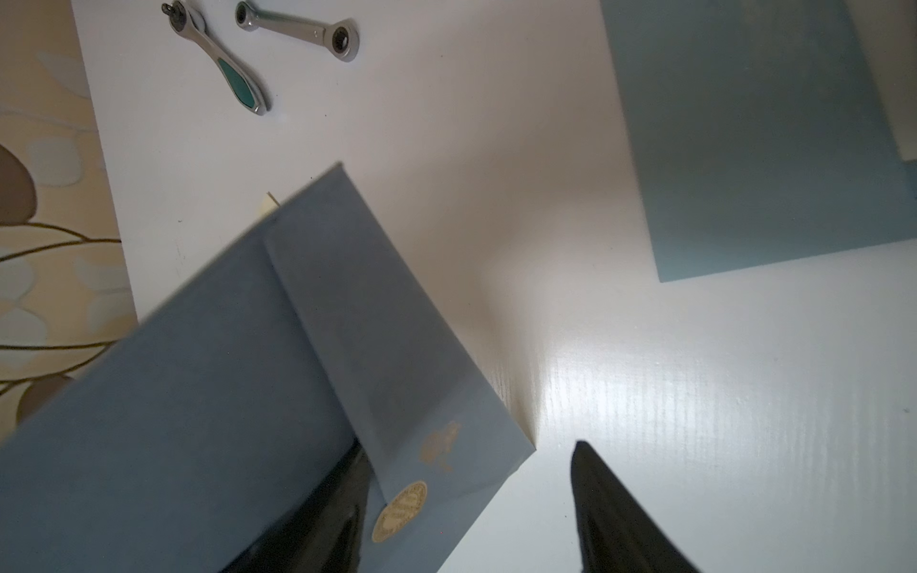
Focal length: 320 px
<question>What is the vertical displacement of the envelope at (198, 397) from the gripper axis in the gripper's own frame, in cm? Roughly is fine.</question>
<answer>3 cm up</answer>
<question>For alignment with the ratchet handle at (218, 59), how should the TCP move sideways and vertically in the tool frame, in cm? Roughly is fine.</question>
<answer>23 cm to the left; 13 cm up</answer>
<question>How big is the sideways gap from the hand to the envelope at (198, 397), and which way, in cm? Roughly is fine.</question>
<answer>6 cm to the left</answer>
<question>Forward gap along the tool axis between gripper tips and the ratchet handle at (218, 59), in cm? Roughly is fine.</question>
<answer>29 cm</answer>
